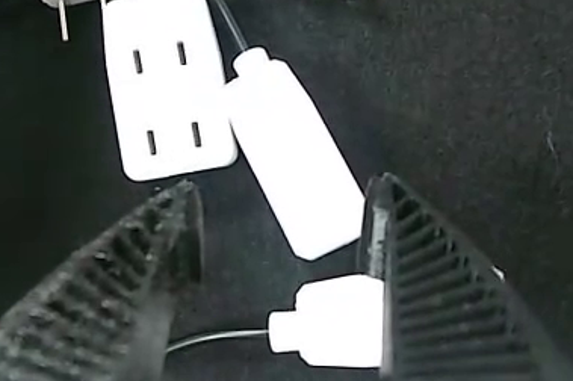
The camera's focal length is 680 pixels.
- Grasp planning: width of the oblong white plug? Tell me briefly.
- The oblong white plug: about 0.8 inches.
- What is the longest dimension of the oblong white plug? Tell me briefly.
- 2.2 inches.
